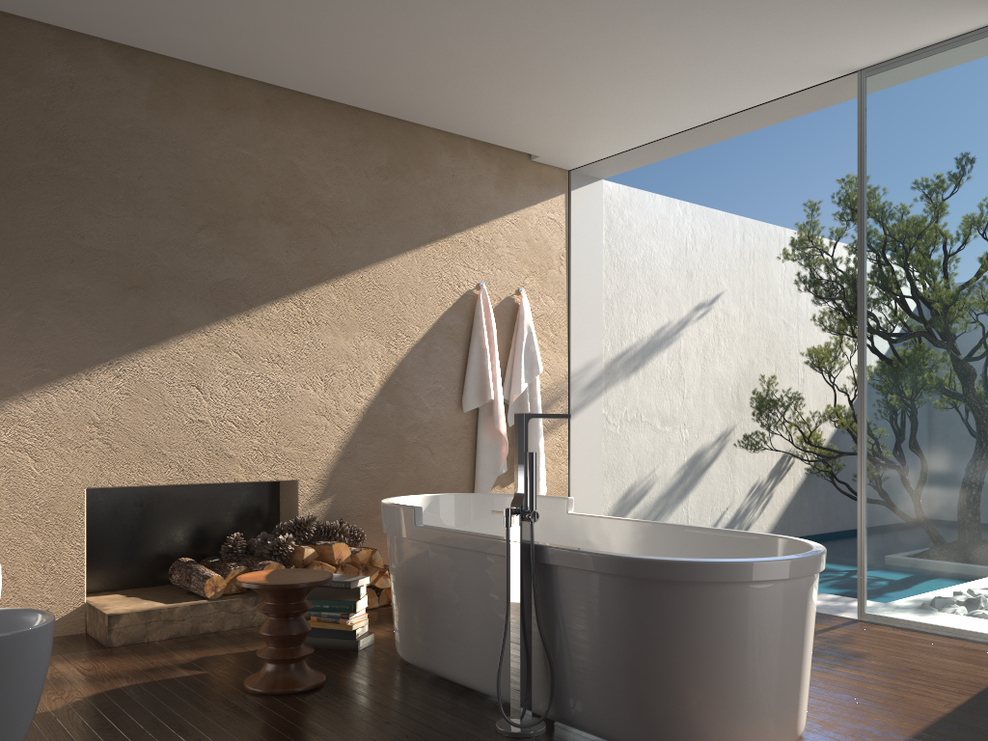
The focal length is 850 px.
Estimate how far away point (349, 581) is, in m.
4.073
